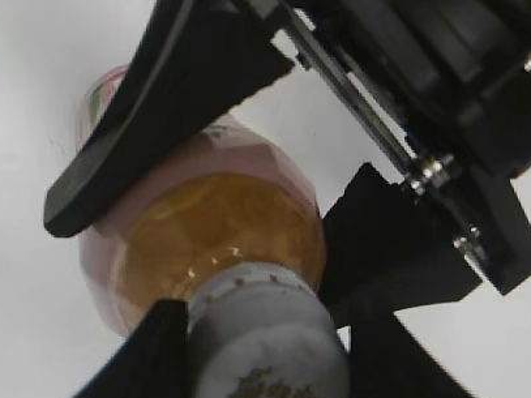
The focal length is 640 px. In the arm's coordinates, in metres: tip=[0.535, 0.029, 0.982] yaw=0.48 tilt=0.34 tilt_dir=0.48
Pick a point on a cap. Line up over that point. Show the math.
Cap: at (268, 377)
Spot straight below the gripper: (270, 350)
Gap right in the image: about -0.004 m
Gap up in the image: about 0.002 m
Image right, in the arm's axes = (cos(yaw), sin(yaw)) = (cos(0.48), sin(0.48)) = (0.887, 0.462)
Image up, in the arm's axes = (-sin(yaw), cos(yaw)) = (-0.462, 0.887)
Move = gap right * image right + gap up * image up = -0.004 * (0.887, 0.462) + 0.002 * (-0.462, 0.887) = (-0.004, 0.000) m
Target = tip + move = (0.535, 0.029) + (-0.004, 0.000) = (0.531, 0.029) m
Length of the move = sqrt((-0.004)^2 + 0.000^2) = 0.004 m
Already lined up (within 0.02 m)? 0.004 < 0.02, so yes
